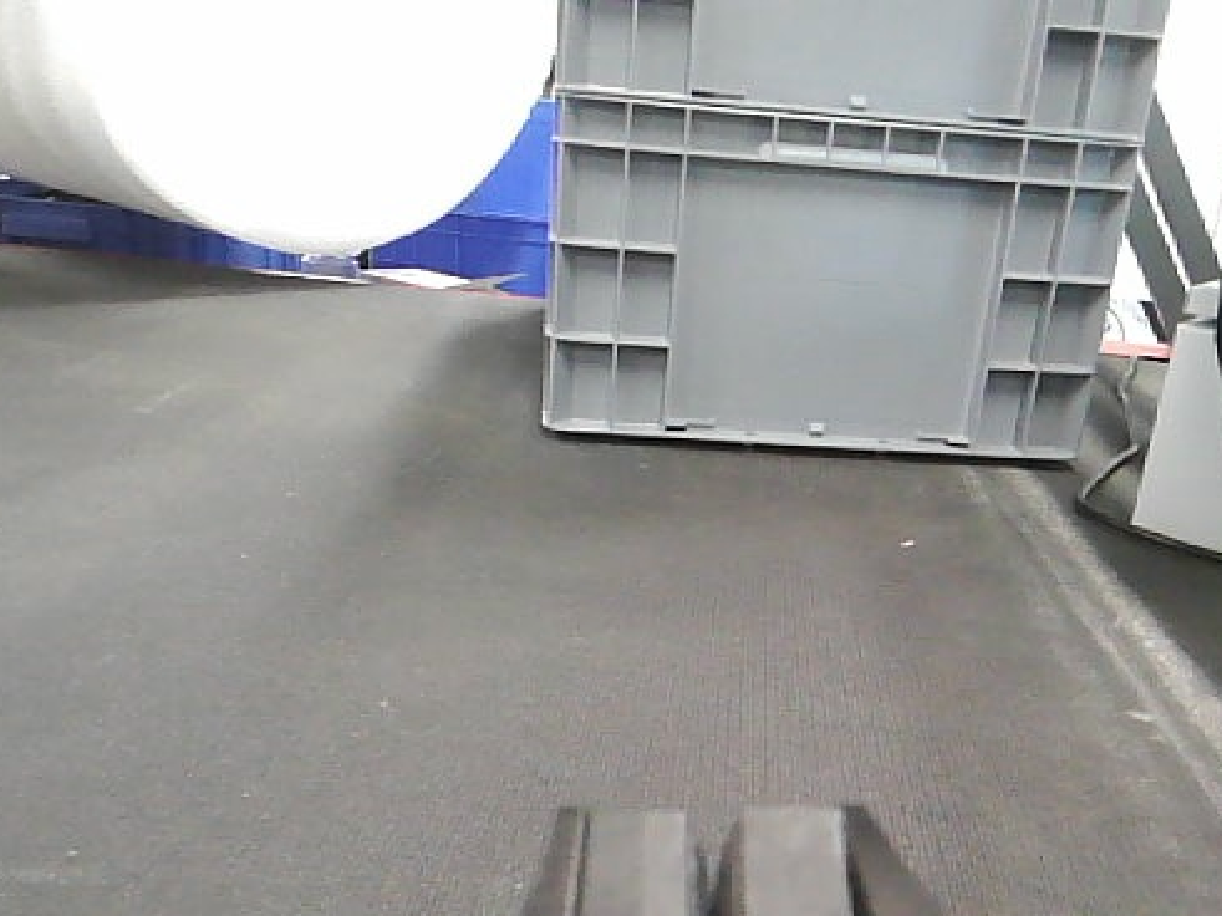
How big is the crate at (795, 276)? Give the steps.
True size ≈ 40.0 cm
Edges: (556, 262), (1105, 295)
Apparent size = √((1105 − 556)² + (295 − 262)²) = 550 px
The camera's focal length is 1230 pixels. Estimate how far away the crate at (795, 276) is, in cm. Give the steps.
Depth = focal length × true size / apparent size = 1230 × 40.0 / 550 = 89.5 cm
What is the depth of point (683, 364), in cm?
90.5
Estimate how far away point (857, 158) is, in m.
0.867
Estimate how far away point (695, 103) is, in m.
0.842
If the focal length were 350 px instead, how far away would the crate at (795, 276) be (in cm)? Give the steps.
Depth = focal length × true size / apparent size = 350 × 40.0 / 550 = 25.5 cm
